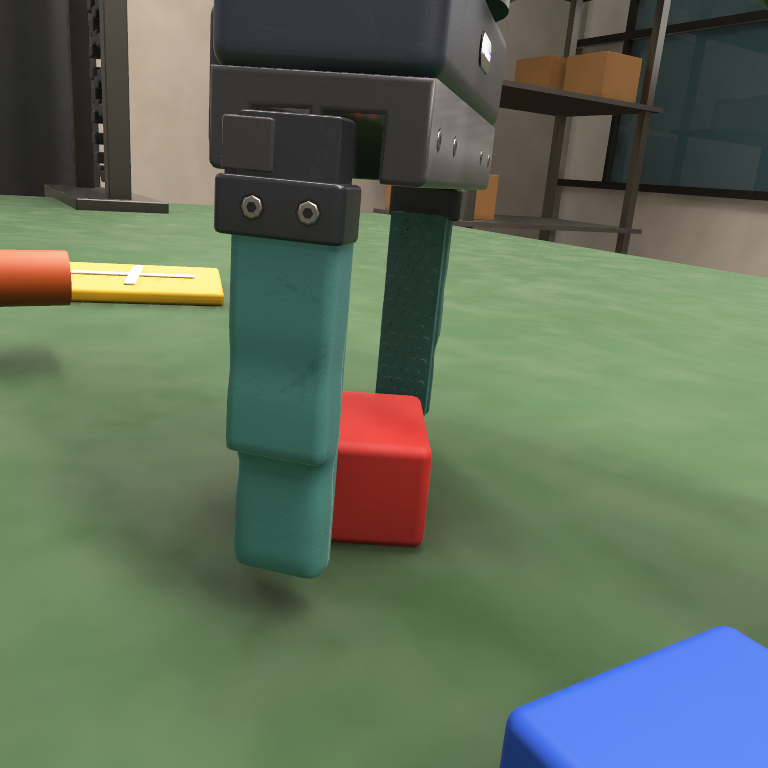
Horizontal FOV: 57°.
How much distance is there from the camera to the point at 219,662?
0.144 meters

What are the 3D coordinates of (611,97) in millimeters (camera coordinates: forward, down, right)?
(4538, -1844, 1464)

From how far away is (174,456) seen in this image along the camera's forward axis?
243 millimetres

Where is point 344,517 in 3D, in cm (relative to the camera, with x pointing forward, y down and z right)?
(19.0, 3.6, -1.1)

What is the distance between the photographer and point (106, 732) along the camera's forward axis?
12.5cm

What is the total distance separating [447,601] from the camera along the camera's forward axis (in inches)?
6.76

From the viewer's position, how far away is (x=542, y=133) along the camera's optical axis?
245.93 inches

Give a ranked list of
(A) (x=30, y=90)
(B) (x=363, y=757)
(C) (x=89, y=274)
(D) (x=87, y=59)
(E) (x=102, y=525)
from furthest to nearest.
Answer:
(A) (x=30, y=90) > (D) (x=87, y=59) > (C) (x=89, y=274) > (E) (x=102, y=525) > (B) (x=363, y=757)

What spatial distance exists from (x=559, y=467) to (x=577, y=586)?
0.269 ft

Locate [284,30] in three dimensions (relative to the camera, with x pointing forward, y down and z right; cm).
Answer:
(13.5, -6.8, -1.9)

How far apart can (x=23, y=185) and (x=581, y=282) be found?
156.7 cm

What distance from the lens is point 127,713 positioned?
5.09 inches

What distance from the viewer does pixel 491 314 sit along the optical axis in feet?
1.828

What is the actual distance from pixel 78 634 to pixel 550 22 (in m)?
6.753

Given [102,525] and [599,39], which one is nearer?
[102,525]

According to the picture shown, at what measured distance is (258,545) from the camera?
154mm

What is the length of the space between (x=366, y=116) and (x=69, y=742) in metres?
0.128

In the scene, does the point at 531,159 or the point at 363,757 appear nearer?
the point at 363,757

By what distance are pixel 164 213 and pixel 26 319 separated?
37.51 inches

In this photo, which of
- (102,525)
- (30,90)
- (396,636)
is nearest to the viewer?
(396,636)

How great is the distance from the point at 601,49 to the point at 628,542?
674.3 cm

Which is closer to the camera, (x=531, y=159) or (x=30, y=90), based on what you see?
(x=30, y=90)

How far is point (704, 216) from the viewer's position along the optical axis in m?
5.321
